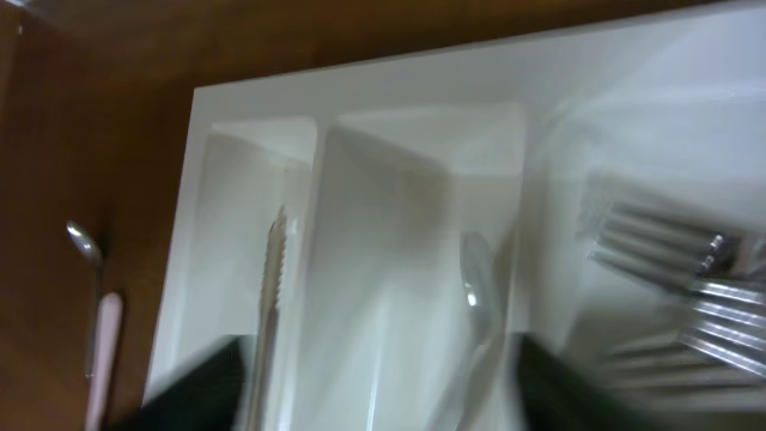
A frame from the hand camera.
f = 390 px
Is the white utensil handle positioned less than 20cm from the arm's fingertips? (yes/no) no
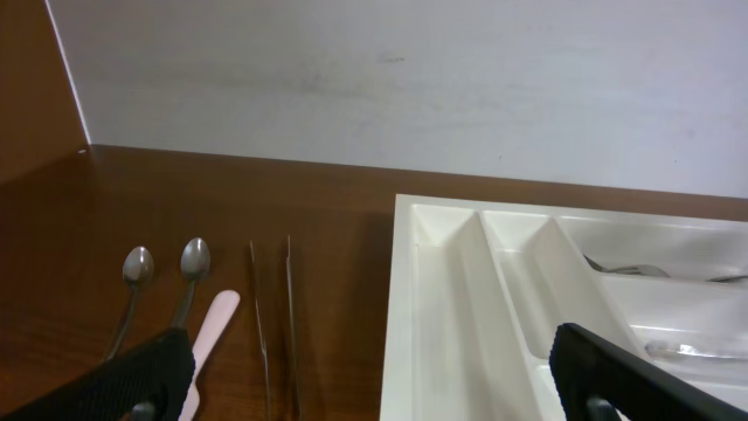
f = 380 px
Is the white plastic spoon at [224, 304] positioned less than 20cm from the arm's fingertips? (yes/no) no
